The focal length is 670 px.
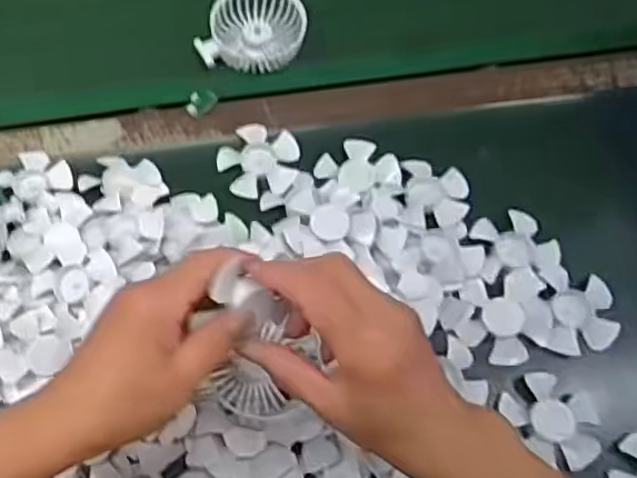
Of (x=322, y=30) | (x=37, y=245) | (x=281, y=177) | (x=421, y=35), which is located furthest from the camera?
(x=322, y=30)

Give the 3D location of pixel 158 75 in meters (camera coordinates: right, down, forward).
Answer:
(-0.222, -0.226, 0.892)

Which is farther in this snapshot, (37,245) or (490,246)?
(490,246)

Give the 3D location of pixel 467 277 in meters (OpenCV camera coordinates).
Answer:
(0.115, 0.032, 0.588)

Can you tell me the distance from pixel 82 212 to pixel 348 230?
0.224 m

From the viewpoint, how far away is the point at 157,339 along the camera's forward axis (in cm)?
32.7

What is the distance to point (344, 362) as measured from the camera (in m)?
0.339

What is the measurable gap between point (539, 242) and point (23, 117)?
2.286 feet

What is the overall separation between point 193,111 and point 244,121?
4.8 centimetres

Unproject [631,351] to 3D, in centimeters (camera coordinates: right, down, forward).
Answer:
(23.7, 8.9, 59.1)

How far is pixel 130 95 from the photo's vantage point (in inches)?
35.73

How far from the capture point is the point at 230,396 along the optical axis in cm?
49.4

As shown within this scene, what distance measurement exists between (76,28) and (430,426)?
2.435 ft

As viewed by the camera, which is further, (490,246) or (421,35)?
(421,35)

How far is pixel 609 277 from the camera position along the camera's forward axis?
2.040 feet

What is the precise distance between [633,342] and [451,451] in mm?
288

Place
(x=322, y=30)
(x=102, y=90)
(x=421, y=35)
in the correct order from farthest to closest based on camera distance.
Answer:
1. (x=102, y=90)
2. (x=322, y=30)
3. (x=421, y=35)

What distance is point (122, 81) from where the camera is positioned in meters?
0.900

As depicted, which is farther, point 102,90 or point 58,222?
point 102,90

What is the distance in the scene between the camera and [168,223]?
54.5 cm

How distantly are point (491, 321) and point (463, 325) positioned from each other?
0.023 meters

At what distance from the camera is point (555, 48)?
2.039 ft

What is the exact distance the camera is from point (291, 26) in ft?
2.138
